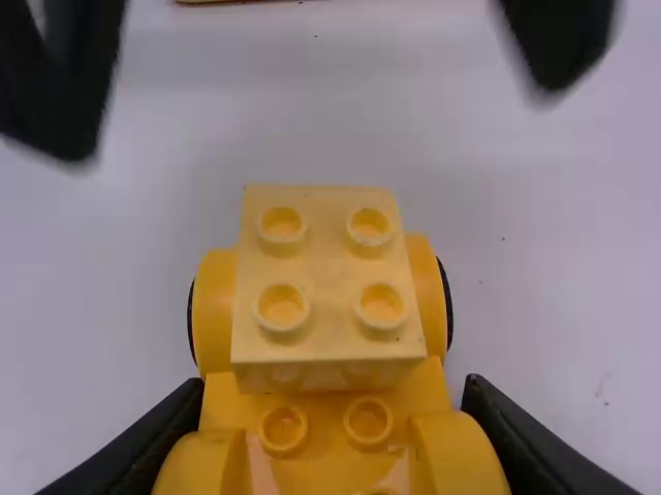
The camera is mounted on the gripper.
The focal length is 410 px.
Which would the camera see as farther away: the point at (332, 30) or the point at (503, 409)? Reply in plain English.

Of the point at (332, 30) and the point at (503, 409), the one farther from the camera is the point at (332, 30).

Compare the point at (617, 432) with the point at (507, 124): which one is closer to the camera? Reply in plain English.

Of the point at (617, 432) and the point at (507, 124), the one in front from the camera's view is the point at (617, 432).

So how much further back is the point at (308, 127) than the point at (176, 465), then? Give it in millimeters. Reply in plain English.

Relative to the point at (176, 465), the point at (308, 127) is further back by 130 mm.

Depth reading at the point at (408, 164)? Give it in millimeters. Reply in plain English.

From the lens, the point at (408, 164) is about 173 mm away.

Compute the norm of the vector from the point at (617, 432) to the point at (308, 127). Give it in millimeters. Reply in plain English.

Between the point at (617, 432) and the point at (308, 127), the distance is 166 mm.

